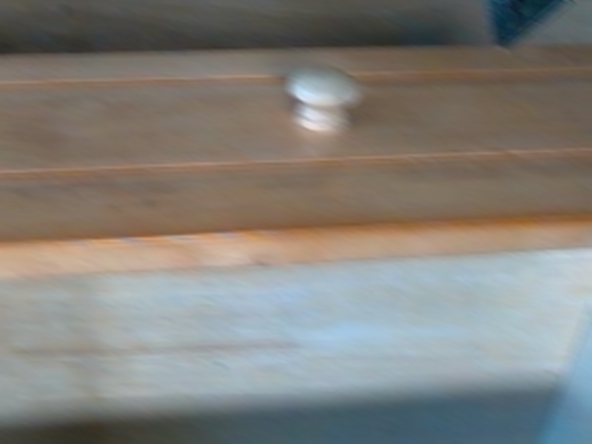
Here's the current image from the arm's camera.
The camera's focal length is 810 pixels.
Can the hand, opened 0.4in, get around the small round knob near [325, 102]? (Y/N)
N.
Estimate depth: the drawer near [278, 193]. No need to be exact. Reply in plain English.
10in from the camera.
